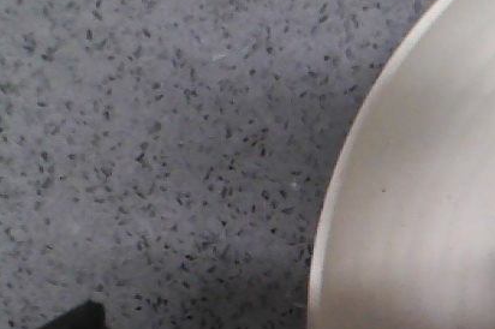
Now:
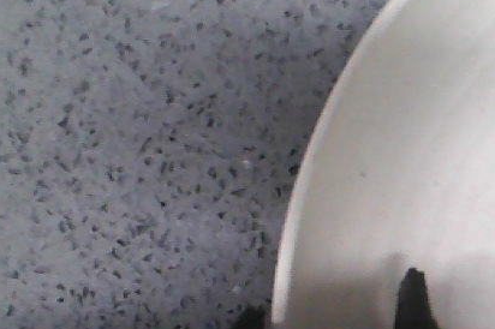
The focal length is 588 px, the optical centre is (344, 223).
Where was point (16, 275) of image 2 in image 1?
[100, 288]
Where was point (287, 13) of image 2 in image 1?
[326, 58]
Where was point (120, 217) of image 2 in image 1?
[188, 236]
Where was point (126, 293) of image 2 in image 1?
[194, 301]
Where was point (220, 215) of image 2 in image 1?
[272, 231]
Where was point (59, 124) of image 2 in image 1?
[136, 159]
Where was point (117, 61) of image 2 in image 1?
[184, 105]
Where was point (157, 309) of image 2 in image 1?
[221, 313]
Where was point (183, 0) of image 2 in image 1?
[238, 51]
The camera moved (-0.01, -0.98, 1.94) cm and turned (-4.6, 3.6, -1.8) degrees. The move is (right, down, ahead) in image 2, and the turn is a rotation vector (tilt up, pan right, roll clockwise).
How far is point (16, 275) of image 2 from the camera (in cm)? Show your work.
In image 1: (100, 288)
Lens distortion: small
Without the rotation = (100, 288) rotated by (4.6, -3.6, 1.8) degrees = (56, 233)
Parallax in y = 233 - 275 = -42 px
Pixels from centre = 233 - 223 = 10 px
Depth = (focal length × move down - pixels from centre × move ahead) / parallax = (588 × (-0.98) - 10 × 1.94) / (-42) = (-576.24 - 19.4) / (-42) = -595.64 / (-42) = 14.2 cm
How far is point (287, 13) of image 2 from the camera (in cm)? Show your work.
In image 1: (326, 58)
Lens distortion: small
Without the rotation = (326, 58) rotated by (4.6, -3.6, 1.8) degrees = (294, 4)
Parallax in y = 4 - 13 = -9 px, too small to triangulate
Depth by eye ≈ 14.8 cm
